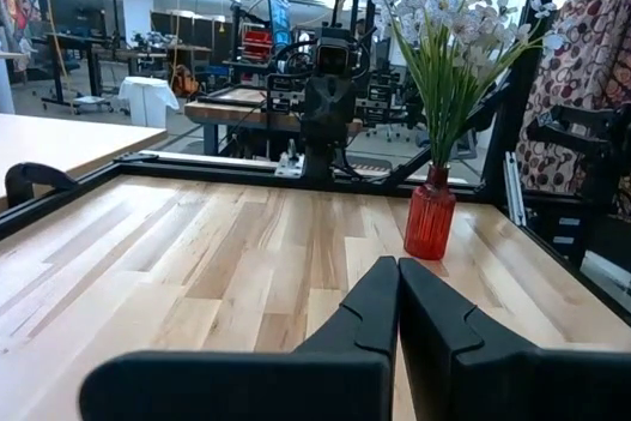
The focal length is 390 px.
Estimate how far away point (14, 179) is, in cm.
56.7
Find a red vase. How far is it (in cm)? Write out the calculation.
Position in the image: (432, 199)
Endpoints: (410, 207), (451, 216)
Apparent size = √((451 − 410)² + (216 − 207)²) = 42 px
True size ≈ 5.5 cm
Depth = focal length × true size / apparent size = 390 × 5.5 / 42 = 51.1 cm
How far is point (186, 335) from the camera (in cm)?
34.3
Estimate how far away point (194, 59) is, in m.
4.676
